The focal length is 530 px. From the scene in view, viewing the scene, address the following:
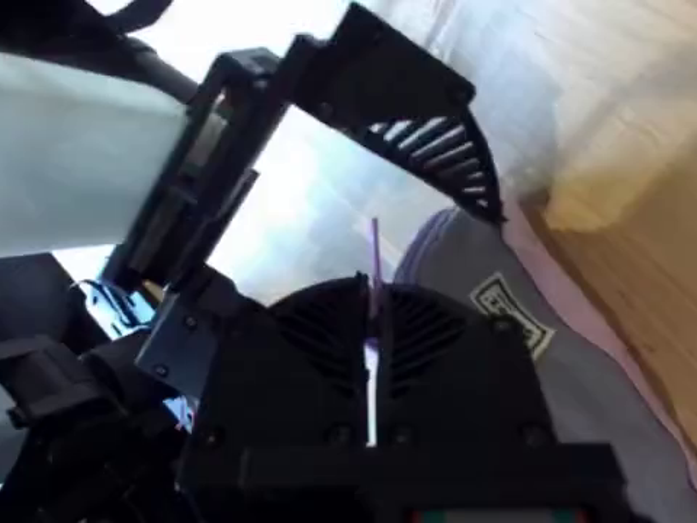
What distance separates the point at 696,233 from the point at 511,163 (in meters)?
0.09

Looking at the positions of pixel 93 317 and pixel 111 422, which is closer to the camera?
pixel 111 422

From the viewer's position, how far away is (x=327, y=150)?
33.8 centimetres

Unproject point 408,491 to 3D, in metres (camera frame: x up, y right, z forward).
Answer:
(-0.041, 0.011, 0.094)

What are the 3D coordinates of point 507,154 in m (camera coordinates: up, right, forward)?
(0.057, 0.084, 0.278)

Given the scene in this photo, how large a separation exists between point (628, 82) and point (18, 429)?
37.8 cm

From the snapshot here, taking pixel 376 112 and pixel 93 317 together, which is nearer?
pixel 376 112

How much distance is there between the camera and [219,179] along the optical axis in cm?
18.7

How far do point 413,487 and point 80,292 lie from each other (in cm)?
50.4

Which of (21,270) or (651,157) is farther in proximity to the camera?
(21,270)

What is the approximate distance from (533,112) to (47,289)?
0.50m

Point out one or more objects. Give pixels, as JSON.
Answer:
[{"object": "thin purple strip", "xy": [372, 311]}]

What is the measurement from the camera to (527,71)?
26.4cm

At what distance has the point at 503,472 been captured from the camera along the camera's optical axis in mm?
97

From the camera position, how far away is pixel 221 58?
18.0 cm

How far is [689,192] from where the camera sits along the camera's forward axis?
238 mm

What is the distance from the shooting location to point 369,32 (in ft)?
0.57

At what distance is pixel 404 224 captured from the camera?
0.32m
